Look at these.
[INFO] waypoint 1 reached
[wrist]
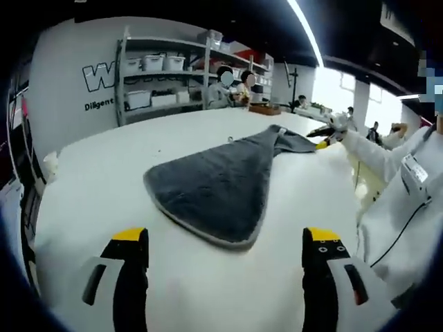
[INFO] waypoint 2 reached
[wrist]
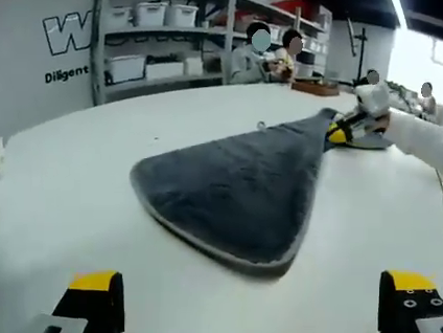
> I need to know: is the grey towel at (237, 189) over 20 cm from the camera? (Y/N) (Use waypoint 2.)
Y.
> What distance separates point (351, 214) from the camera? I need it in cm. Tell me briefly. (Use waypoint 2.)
27 cm from the camera.
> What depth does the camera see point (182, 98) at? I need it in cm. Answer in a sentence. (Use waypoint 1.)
It's roughly 243 cm from the lens.
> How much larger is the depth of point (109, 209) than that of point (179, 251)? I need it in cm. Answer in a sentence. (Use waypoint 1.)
I'd say 4 cm.
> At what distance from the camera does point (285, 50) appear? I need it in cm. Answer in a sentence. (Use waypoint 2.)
It's 214 cm away.
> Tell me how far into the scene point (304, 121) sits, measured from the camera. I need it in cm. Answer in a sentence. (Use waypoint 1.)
It's about 131 cm away.
